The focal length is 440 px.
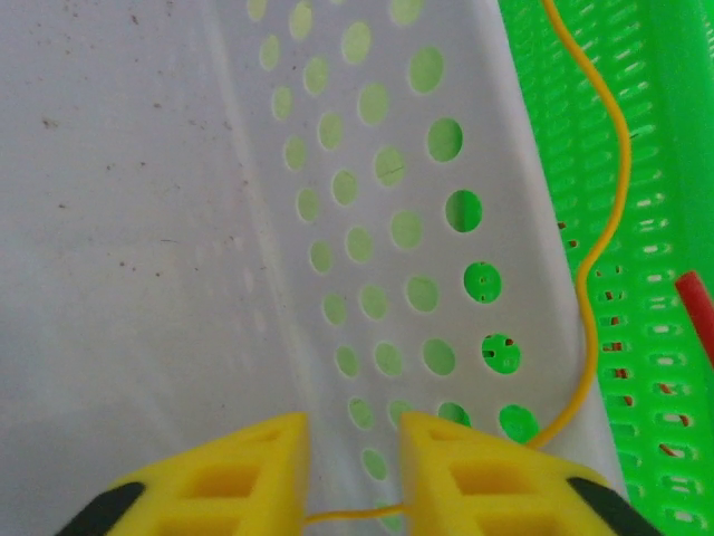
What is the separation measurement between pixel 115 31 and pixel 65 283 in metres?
0.07

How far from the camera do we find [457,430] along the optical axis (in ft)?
0.26

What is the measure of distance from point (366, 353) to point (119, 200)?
71mm

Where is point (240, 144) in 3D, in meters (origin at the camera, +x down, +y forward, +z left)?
(-0.037, 0.129, 0.033)

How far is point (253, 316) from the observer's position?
123 millimetres

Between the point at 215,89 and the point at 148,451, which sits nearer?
the point at 148,451

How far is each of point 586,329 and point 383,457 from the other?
64mm

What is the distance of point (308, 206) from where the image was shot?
0.12 m

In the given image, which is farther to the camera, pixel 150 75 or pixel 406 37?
pixel 150 75

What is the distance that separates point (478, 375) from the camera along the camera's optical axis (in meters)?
0.09

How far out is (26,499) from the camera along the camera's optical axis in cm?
8.6

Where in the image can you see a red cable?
(697,307)

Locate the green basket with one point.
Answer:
[658, 168]

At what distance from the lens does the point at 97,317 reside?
99 mm

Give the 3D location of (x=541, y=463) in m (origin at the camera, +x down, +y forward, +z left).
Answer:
(0.030, 0.068, -0.030)

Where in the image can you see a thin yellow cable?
(620, 192)

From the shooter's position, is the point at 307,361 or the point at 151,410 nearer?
the point at 151,410

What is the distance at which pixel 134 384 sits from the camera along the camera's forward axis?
0.332ft

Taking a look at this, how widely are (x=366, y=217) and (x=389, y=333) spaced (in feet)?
0.09

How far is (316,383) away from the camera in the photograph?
0.13 metres
